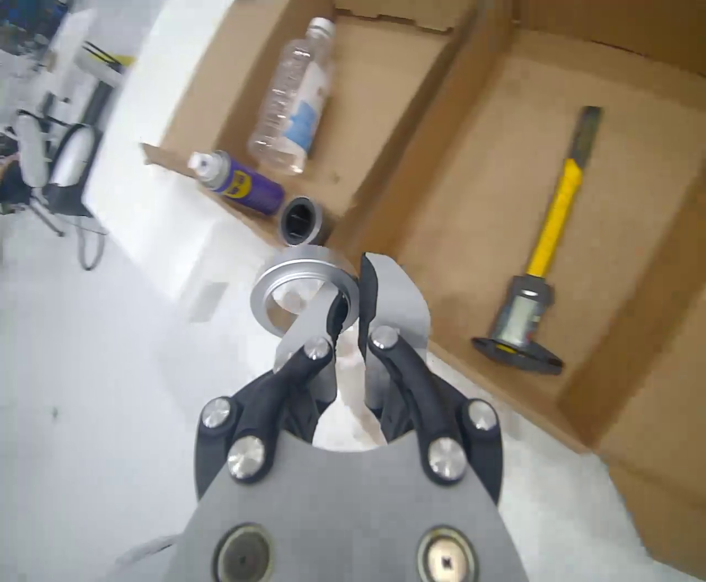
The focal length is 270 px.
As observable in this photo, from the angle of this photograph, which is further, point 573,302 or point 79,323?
point 79,323

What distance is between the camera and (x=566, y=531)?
201 mm

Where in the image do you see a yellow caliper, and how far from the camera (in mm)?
(544, 248), 217 mm

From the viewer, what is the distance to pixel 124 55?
7.268 feet

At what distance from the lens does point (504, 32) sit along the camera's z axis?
0.760 ft

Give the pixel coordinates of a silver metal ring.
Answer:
(301, 263)

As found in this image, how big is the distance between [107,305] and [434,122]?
7.991 feet

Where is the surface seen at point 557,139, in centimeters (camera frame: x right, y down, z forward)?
(18.3, -12.6, 22.5)

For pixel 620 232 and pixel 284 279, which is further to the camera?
pixel 620 232

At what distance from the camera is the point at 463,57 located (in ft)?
0.67

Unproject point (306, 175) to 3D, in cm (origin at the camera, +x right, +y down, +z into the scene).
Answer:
(-5.8, -13.5, 33.8)

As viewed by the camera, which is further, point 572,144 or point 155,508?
point 155,508

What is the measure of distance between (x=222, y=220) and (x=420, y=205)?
30.2 centimetres

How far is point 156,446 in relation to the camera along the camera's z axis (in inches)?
57.78

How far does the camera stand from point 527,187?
23.3cm

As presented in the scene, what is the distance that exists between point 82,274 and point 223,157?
2701 millimetres

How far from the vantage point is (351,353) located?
0.968 feet

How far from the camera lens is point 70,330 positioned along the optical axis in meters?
2.02

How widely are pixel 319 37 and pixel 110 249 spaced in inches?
92.17
